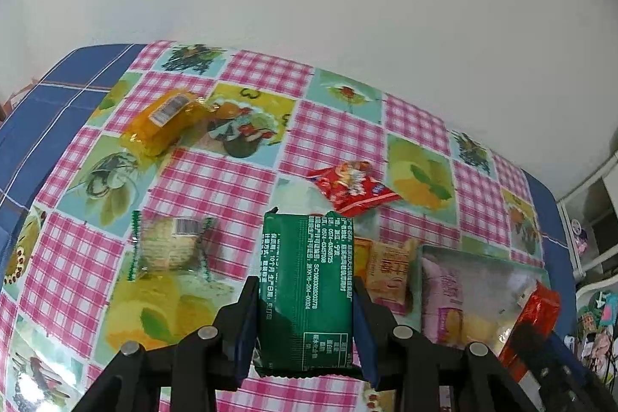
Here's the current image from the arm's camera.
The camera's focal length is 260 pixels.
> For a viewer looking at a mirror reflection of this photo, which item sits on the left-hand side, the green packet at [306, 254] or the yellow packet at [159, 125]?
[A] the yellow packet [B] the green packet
[B]
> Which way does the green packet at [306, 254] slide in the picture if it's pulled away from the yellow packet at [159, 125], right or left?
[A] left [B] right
[B]
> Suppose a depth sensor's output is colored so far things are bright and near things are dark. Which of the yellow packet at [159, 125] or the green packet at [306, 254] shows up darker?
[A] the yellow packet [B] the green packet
[B]
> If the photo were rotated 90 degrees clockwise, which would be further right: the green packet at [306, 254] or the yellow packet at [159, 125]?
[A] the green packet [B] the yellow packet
[B]
